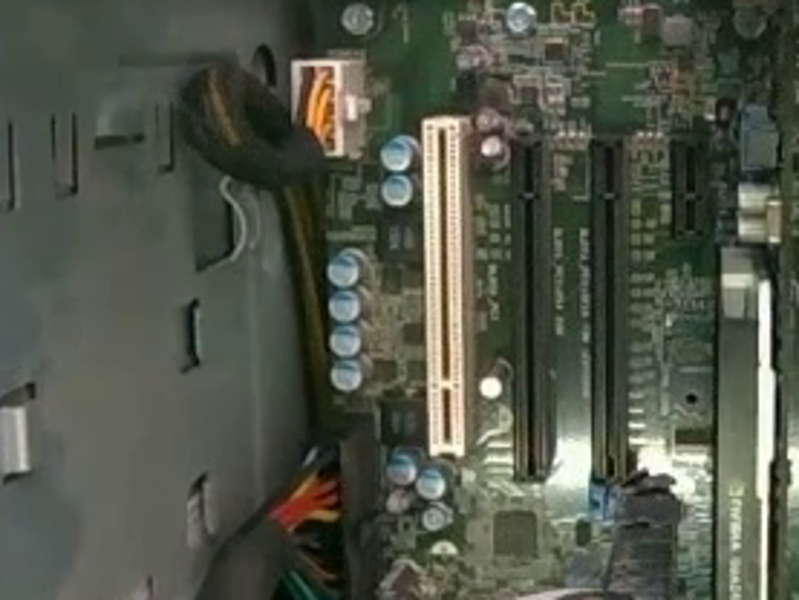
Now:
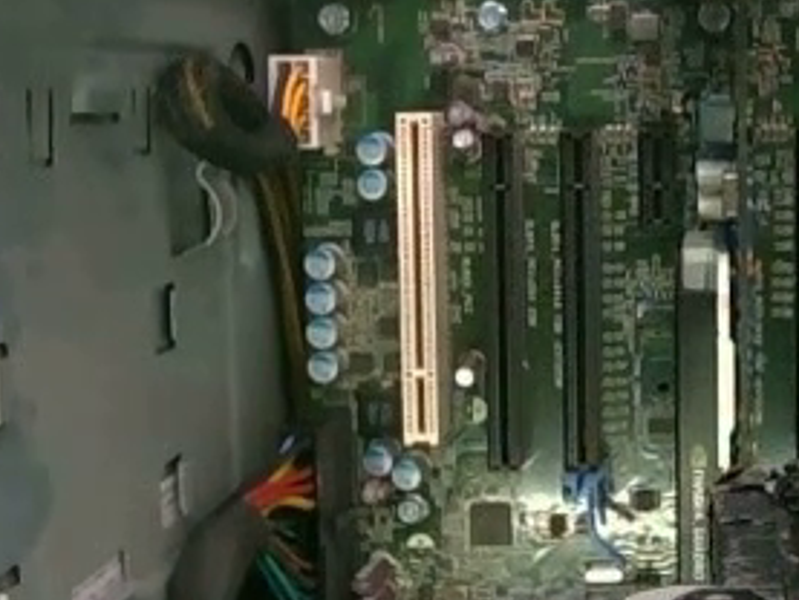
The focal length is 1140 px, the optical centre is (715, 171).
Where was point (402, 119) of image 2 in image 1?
[428, 126]
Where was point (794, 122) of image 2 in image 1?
out of view
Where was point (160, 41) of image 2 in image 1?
[182, 52]
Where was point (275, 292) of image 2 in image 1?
[298, 304]
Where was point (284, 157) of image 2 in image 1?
[309, 171]
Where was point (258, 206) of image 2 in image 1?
[281, 217]
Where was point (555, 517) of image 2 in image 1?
[580, 526]
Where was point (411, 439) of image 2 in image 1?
[436, 450]
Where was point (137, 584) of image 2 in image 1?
out of view
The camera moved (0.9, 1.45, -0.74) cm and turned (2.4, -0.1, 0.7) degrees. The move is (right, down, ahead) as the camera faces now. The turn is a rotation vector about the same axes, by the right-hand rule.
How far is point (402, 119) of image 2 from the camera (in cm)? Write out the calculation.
Same point in image 1: (428, 126)
Lens distortion: small
Without the rotation = (428, 126) rotated by (-2.4, 0.1, -0.7) degrees = (430, 177)
Shift in y = 177 - 119 = 58 px
Pixels from centre = 177 - 171 = 6 px
Depth = (focal length * move down - pixels from centre * move ahead) / shift = (1140 * 1.45 - 6 * (-0.74)) / 58 = (1653 - (-4.44)) / 58 = 1657.44 / 58 = 28.6 cm
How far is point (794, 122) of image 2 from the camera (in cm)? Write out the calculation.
Same point in image 1: out of view, so can't triangulate
Depth: about 30.1 cm
